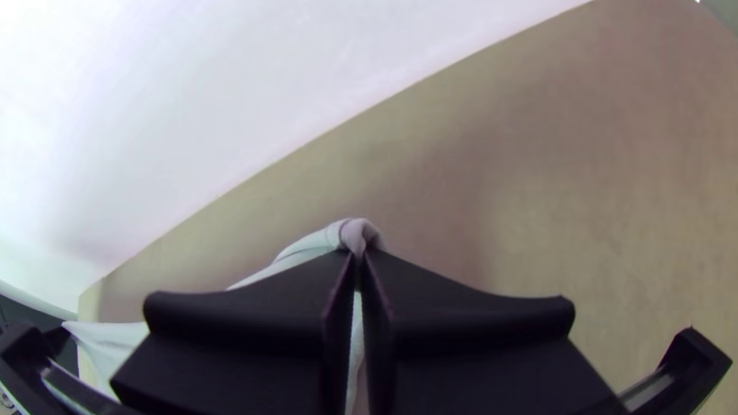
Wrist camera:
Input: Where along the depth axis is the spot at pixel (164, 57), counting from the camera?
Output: 15.6 cm
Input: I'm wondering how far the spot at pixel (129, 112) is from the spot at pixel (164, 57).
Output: 6.5 cm
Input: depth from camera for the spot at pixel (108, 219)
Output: 28.6 cm
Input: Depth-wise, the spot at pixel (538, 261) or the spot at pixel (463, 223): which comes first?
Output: the spot at pixel (538, 261)
